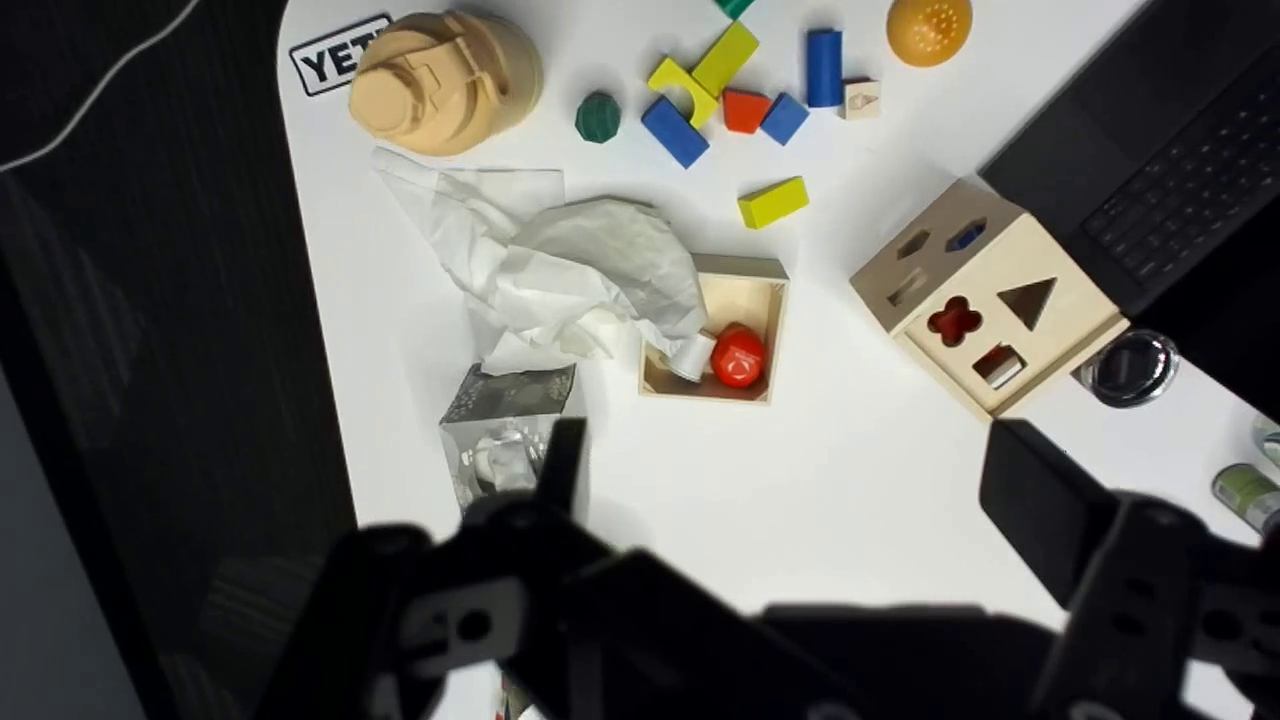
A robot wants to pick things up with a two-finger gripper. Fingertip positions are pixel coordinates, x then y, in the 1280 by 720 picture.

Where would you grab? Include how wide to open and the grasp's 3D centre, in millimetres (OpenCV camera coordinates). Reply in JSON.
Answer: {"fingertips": [[574, 93], [625, 138]], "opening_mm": 60, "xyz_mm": [-40, -221, 657]}

